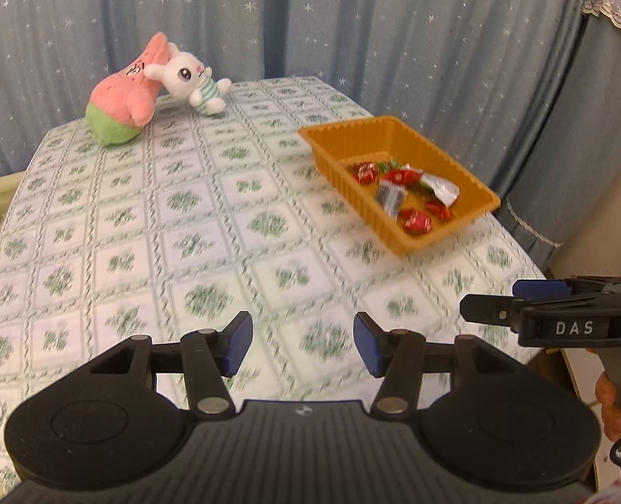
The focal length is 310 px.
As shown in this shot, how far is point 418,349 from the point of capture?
3.45 inches

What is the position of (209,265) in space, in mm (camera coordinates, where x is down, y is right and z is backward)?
(17, -121, -354)

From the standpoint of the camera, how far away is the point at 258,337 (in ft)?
1.001

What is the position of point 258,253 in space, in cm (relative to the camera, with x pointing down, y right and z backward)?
(0.1, -6.4, -37.4)

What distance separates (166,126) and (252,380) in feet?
1.775

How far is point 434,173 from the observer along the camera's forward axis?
18.93 inches

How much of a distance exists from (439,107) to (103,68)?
1.231m

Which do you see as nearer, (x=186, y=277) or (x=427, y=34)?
(x=186, y=277)

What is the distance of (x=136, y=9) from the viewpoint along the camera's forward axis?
1.731ft

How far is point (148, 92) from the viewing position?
47.0cm

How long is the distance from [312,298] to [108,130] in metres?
0.481

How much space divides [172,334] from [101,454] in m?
0.280

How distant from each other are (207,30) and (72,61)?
443mm

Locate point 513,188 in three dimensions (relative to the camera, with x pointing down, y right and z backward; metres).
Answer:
(-0.287, 0.948, -1.177)

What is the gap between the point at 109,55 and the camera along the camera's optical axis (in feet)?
2.106

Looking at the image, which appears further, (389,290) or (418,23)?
(418,23)

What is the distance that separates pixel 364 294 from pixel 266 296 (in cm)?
11.4

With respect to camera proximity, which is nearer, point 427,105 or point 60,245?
point 60,245

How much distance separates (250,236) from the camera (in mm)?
389

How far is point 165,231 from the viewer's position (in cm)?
37.9

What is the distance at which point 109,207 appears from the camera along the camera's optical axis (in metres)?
0.392

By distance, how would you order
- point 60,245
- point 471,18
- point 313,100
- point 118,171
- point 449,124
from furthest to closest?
1. point 449,124
2. point 471,18
3. point 313,100
4. point 118,171
5. point 60,245

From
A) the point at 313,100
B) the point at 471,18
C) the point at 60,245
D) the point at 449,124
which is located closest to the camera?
the point at 60,245
